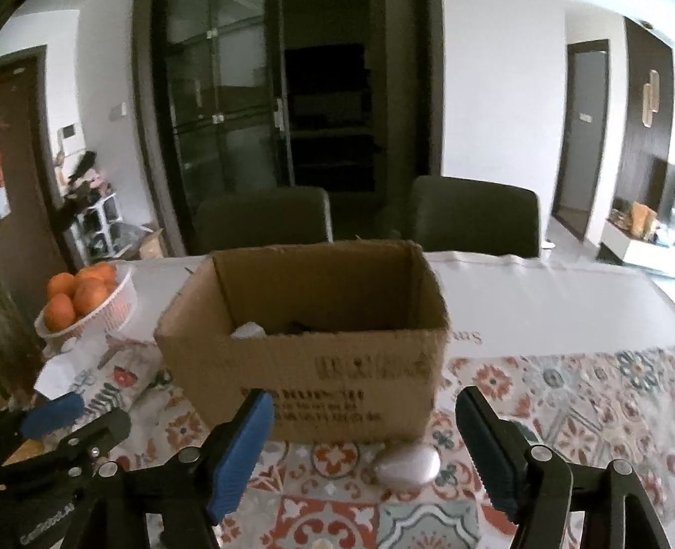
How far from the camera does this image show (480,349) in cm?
37.2

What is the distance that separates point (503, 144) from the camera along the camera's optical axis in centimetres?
117.1

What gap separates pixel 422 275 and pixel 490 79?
127.6 centimetres

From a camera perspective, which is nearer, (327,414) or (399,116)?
(327,414)

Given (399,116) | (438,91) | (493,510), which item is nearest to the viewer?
(493,510)

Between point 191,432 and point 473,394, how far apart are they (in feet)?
1.076

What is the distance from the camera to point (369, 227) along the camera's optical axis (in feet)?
5.687

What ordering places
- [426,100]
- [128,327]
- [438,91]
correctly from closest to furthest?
[128,327] < [438,91] < [426,100]

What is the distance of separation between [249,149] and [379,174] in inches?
27.47

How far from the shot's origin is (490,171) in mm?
1252

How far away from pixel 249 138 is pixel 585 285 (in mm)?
1527

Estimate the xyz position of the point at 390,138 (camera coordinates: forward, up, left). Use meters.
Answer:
(1.463, 0.706, -0.257)

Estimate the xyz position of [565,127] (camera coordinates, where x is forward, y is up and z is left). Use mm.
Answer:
(2529, 1813, -2537)

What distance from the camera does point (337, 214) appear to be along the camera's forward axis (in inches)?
67.17

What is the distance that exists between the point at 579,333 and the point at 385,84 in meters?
1.417

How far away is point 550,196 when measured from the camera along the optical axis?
125.2 centimetres

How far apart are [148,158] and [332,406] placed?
175.3cm

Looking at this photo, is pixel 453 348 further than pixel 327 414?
Yes

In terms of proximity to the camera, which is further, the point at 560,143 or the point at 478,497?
the point at 560,143

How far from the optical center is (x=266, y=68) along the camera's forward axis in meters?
1.230

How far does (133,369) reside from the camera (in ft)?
1.083

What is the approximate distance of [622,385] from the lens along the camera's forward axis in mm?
268

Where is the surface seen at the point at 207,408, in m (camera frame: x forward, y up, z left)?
(0.255, -0.123, 0.127)
